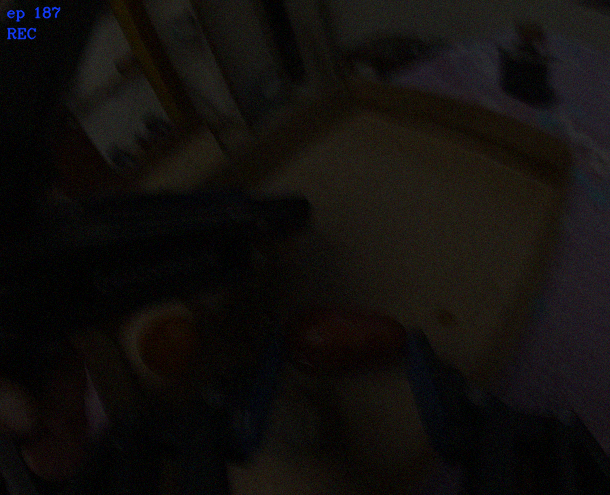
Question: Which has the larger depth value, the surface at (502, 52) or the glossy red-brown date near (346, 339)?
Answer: The surface at (502, 52)

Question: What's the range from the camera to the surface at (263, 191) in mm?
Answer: 161 millimetres

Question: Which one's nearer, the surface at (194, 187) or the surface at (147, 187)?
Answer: The surface at (194, 187)

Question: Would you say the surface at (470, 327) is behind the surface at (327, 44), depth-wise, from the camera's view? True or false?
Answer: False

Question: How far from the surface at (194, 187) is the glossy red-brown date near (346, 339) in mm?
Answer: 157 millimetres

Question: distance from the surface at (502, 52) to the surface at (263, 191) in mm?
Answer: 287 millimetres

